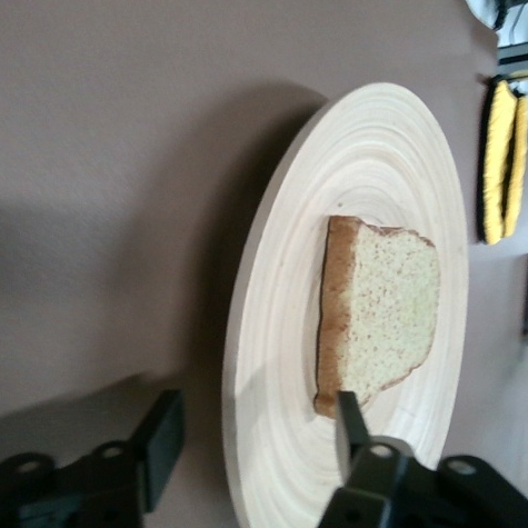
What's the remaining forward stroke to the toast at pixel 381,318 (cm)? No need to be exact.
roughly 12 cm

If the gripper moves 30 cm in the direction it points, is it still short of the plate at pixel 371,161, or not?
no

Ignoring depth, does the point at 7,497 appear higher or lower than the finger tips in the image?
lower

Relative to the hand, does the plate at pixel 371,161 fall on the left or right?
right

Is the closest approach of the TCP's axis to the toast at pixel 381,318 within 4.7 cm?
no

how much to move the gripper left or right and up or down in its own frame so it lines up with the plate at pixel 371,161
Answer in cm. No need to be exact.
6 cm right; 12 cm up

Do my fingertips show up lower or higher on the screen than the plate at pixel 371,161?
lower

